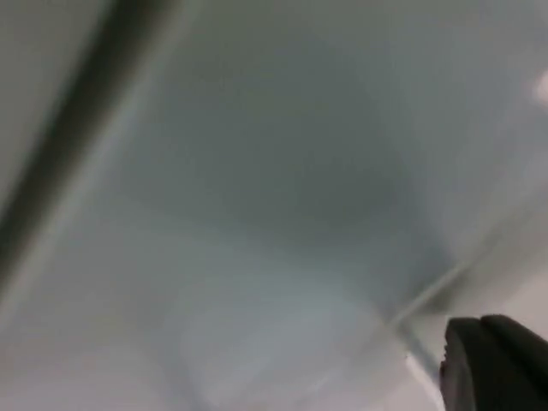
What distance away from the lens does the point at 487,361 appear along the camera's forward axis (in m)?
0.097

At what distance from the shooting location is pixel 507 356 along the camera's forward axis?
99 mm

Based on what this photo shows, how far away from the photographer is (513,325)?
115mm

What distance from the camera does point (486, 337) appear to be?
0.352ft

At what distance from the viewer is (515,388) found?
8.8cm
